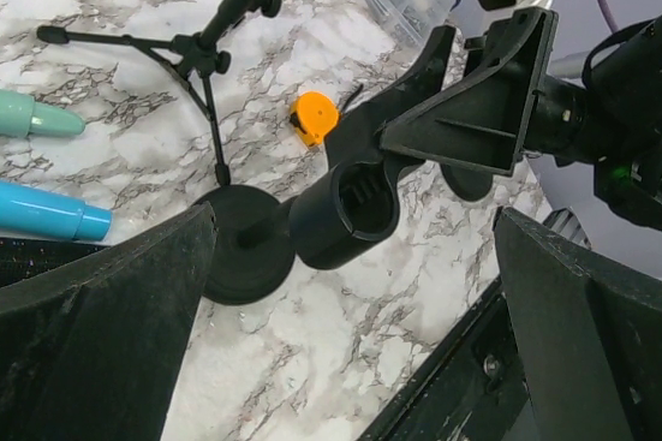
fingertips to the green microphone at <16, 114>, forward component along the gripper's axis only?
The along-axis distance from the fingertips to the green microphone at <16, 114> works out to 15.8 centimeters.

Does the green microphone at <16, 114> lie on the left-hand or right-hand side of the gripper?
The green microphone at <16, 114> is positioned to the gripper's left.

